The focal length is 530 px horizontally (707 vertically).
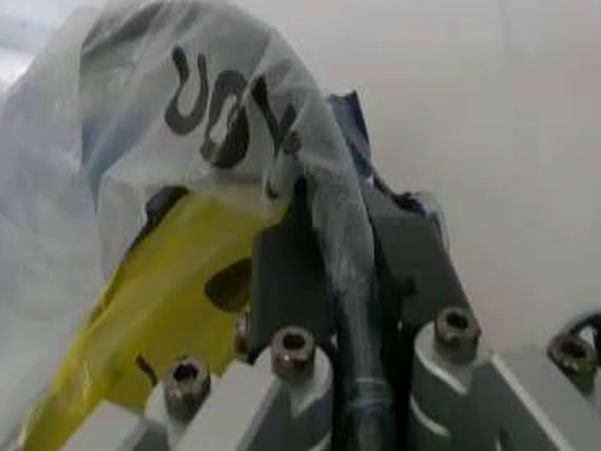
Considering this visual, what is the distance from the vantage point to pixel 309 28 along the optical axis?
1.025 feet

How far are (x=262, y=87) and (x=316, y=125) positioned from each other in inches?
0.53

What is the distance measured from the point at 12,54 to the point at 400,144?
23.4 cm

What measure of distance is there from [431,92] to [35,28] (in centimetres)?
23.9

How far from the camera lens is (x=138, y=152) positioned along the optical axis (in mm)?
128

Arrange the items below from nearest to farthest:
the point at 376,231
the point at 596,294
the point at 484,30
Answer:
the point at 376,231
the point at 484,30
the point at 596,294

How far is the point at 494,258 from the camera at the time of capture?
0.389m

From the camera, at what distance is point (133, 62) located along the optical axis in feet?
0.452

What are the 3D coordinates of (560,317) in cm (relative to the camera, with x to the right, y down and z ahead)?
(19.9, 5.3, 41.7)

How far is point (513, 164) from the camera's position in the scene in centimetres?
36.3

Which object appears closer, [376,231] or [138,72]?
[376,231]

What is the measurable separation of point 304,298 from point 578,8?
0.308 m

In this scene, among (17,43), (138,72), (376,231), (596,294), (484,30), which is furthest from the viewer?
(596,294)

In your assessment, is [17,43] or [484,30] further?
[484,30]

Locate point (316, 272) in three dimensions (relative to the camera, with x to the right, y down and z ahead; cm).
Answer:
(0.3, 0.7, 10.3)

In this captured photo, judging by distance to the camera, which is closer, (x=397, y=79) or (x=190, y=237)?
(x=190, y=237)

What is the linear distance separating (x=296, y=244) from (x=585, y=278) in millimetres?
369

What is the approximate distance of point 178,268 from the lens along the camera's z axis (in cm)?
11.8

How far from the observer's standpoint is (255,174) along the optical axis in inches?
4.64

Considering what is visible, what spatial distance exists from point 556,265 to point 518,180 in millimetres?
67

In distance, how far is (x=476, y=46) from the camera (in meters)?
0.330

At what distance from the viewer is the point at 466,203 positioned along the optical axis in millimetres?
369

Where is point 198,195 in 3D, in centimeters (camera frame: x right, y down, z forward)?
(-2.4, -0.5, 12.2)
